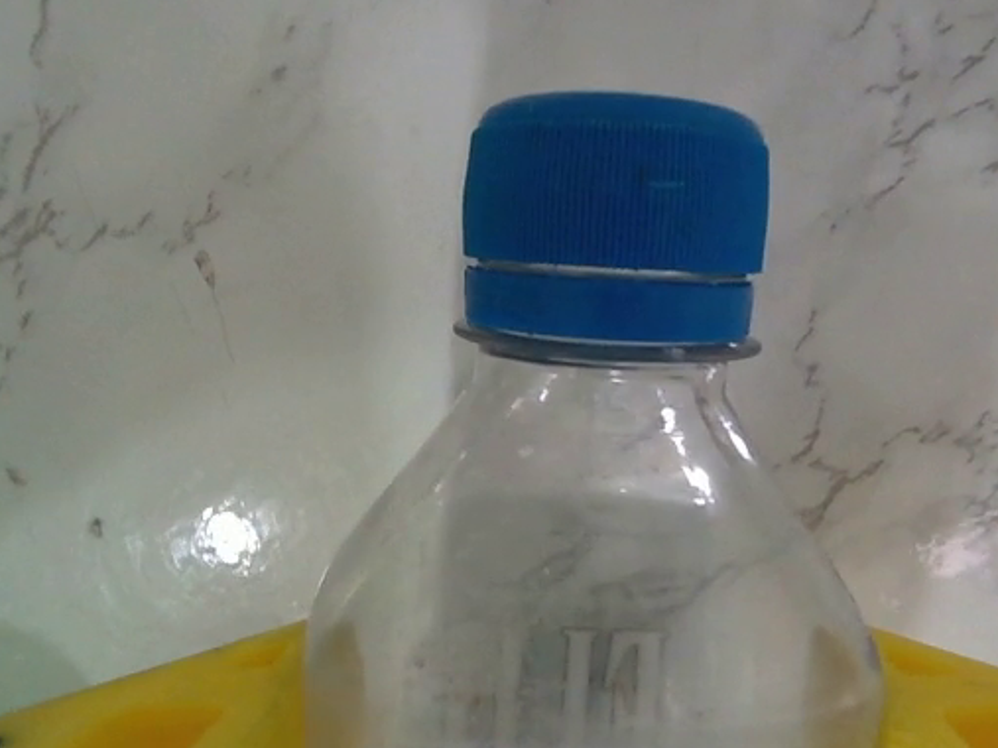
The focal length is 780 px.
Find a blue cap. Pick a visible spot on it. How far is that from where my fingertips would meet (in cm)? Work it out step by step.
Where the fingertips would meet: at (585, 663), depth ≈ 9.3 cm
Blue cap: at (611, 182), depth ≈ 7.2 cm
Forward = object depth - fingertip depth = 7.2 - 9.3 = -2.1 cm
Right of the fingertips ≈ 0.2 cm
Down from the fingertips ≈ -5.3 cm
Total distance = √(forward² + right² + down²) = √((-2.1)² + 0.2² + (-5.3)²) = 5.7 cm
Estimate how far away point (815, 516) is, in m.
0.11
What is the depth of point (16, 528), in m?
0.12
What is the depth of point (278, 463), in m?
0.12
